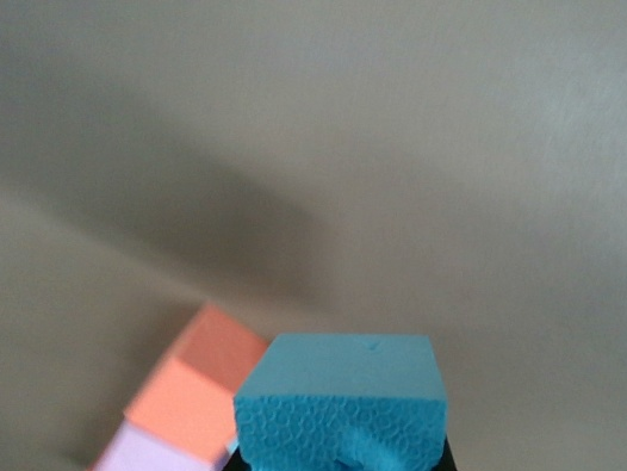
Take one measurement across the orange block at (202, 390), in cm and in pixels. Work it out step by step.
Actual size ≈ 8.4 cm
Opposite edges: (168, 441), (245, 328)
Size in pixels = √((245 − 168)² + (441 − 328)²) = 137 px
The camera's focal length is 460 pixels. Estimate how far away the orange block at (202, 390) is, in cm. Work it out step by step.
Distance = focal length × actual size / size in pixels = 460 × 8.4 / 137 = 28.2 cm
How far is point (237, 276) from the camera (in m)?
0.300
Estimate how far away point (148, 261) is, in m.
0.295
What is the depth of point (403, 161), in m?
0.265
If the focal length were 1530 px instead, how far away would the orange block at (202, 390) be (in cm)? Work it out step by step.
Distance = focal length × actual size / size in pixels = 1530 × 8.4 / 137 = 93.8 cm
